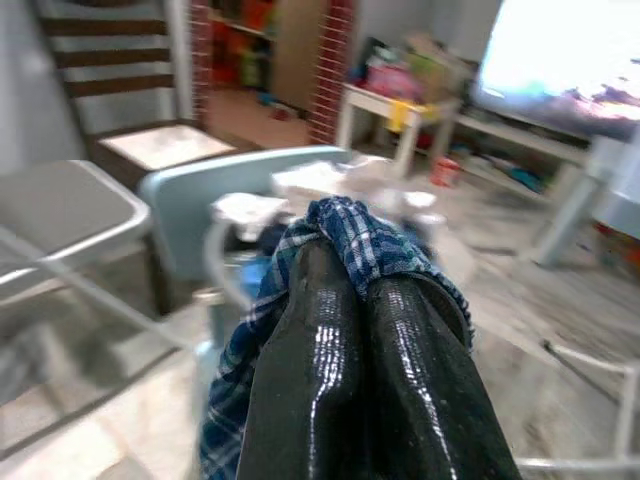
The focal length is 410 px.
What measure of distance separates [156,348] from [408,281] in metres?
1.189

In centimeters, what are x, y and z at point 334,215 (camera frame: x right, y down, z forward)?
(0.3, -0.5, 8.7)

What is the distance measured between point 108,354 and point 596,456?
1270 mm

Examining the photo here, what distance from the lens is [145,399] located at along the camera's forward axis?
0.998m

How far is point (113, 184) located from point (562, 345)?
1414 millimetres

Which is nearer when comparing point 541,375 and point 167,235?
point 167,235

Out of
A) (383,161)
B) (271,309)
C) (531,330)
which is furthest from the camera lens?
(531,330)

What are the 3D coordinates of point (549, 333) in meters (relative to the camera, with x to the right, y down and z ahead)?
(0.766, 0.319, 1.351)

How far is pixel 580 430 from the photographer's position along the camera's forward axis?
41.35 inches

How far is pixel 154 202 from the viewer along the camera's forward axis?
60.5 centimetres

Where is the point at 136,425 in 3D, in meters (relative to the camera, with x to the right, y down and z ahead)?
(-0.425, 0.436, 0.943)

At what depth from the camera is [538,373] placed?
47.22 inches

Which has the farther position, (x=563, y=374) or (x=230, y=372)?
(x=563, y=374)

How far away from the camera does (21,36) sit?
1.082m

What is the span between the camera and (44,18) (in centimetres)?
105.3

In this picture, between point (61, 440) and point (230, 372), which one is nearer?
point (230, 372)

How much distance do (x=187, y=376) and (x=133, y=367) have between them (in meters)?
0.145

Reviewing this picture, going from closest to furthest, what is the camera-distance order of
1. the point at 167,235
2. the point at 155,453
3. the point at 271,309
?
the point at 271,309 < the point at 167,235 < the point at 155,453

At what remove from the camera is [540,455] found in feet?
3.204

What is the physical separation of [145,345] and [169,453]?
1.072 feet

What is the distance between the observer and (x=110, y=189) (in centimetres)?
97.6

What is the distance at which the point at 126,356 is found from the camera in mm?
1092

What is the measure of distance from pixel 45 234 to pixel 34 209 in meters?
0.108
